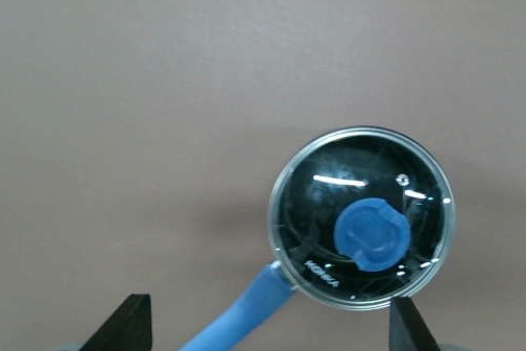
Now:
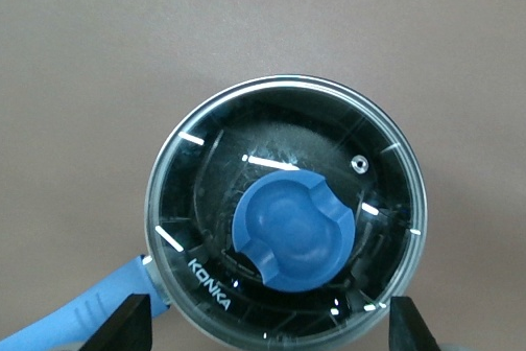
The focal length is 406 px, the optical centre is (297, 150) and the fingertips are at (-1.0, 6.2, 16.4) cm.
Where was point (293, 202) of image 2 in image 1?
[368, 218]
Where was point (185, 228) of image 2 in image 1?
[299, 243]
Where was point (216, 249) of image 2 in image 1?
[323, 252]
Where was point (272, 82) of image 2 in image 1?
[339, 134]
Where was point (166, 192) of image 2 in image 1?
[282, 223]
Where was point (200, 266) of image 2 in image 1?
[315, 264]
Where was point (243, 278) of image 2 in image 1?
[343, 266]
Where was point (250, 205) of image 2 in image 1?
[343, 225]
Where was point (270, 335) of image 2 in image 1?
[357, 296]
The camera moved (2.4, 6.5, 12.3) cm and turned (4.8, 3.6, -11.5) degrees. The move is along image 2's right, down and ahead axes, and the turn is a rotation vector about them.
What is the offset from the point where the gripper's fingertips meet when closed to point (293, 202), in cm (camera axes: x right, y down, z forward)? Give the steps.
In image 1: (368, 218)
Lens distortion: small
Corrected for the turn = (368, 218) rotated by (-4.8, -3.6, 11.5) degrees = (325, 263)
Parallax in y = 263 - 202 = 61 px
Pixels from centre = 263 - 150 = 113 px
Depth = (focal length · move down - pixels from centre · move ahead) / parallax = (406 · 6.5 - 113 · 12.3) / 61 = (2639 - 1389.9) / 61 = 1249.1 / 61 = 20.5 cm
Right of the camera = (x - centre x) · depth / focal length = (293 - 297) · 20.5 / 406 = -0.2 cm
Down from the camera = (y - centre y) · depth / focal length = (202 - 150) · 20.5 / 406 = 2.6 cm
Offset = (right, down, depth) - fingertips = (-0.2, 2.6, 20.5) - (-1.0, 6.2, 16.4) = (0.8, -3.6, 4.1) cm
Between the fingers? no
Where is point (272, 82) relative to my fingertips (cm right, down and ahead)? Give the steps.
In image 1: (339, 134)
Lens distortion: small
Corrected for the turn = (339, 134) rotated by (-4.8, -3.6, 11.5) degrees = (312, 174)
Parallax in y = 174 - 82 = 92 px
Pixels from centre = 174 - 150 = 24 px
Depth = (focal length · move down - pixels from centre · move ahead) / parallax = (406 · 6.5 - 24 · 12.3) / 92 = (2639 - 295.2) / 92 = 2343.8 / 92 = 25.5 cm
Right of the camera = (x - centre x) · depth / focal length = (272 - 297) · 25.5 / 406 = -1.6 cm
Down from the camera = (y - centre y) · depth / focal length = (82 - 150) · 25.5 / 406 = -4.3 cm
Offset = (right, down, depth) - fingertips = (-1.6, -4.3, 25.5) - (-1.0, 6.2, 16.4) = (-0.6, -10.5, 9.1) cm
Between the fingers? no
